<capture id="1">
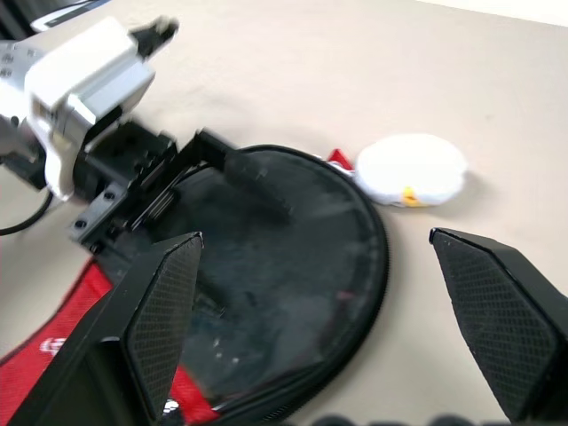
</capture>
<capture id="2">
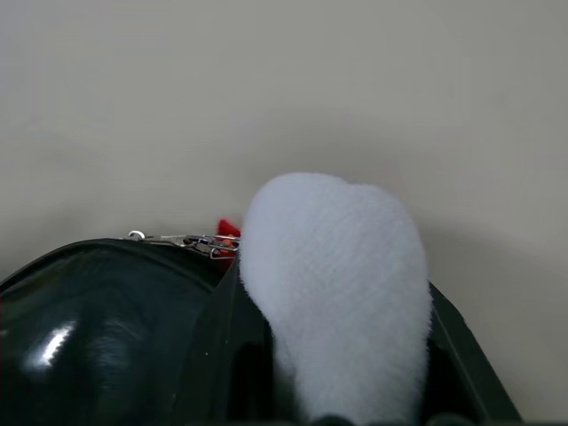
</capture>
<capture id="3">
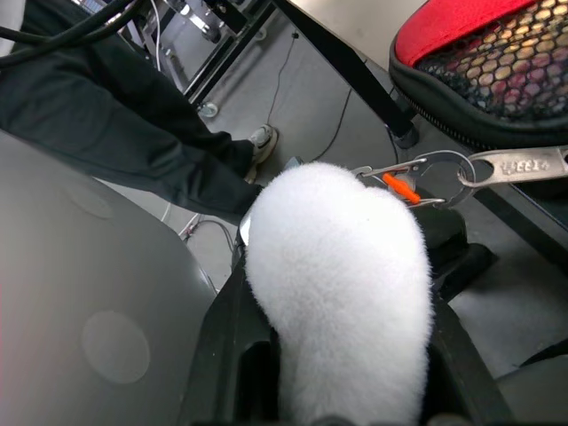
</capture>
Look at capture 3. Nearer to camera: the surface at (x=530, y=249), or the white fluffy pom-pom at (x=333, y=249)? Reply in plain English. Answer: Comparing the surface at (x=530, y=249) and the white fluffy pom-pom at (x=333, y=249), the smaller distance from the camera belongs to the white fluffy pom-pom at (x=333, y=249).
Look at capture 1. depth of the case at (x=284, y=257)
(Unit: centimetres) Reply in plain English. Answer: The camera is separated from the case at (x=284, y=257) by 21.5 centimeters.
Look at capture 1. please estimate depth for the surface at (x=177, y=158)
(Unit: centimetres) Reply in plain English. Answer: The image puts the surface at (x=177, y=158) at a depth of 20.7 centimeters.
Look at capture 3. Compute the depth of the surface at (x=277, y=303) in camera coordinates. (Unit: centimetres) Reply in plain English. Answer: The range from the camera to the surface at (x=277, y=303) is 6.3 centimeters.
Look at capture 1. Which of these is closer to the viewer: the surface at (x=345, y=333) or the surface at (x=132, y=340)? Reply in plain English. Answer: In the comparison between the surface at (x=345, y=333) and the surface at (x=132, y=340), the closer to the camera is the surface at (x=132, y=340).
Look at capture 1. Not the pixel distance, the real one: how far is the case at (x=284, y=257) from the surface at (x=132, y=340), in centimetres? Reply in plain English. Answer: The case at (x=284, y=257) and the surface at (x=132, y=340) sit about 15.6 centimeters from each other.
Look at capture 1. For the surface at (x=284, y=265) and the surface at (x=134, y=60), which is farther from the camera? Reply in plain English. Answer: Of the surface at (x=284, y=265) and the surface at (x=134, y=60), the camera is farther from the surface at (x=284, y=265).
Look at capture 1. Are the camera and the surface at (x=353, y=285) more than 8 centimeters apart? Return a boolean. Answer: True
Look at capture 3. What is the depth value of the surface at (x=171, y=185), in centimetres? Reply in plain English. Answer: The estimated depth of the surface at (x=171, y=185) from the camera is 88.6 centimeters.
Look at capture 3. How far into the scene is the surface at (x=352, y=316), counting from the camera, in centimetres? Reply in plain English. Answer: In camera coordinates, the surface at (x=352, y=316) has a depth of 5.8 centimeters.
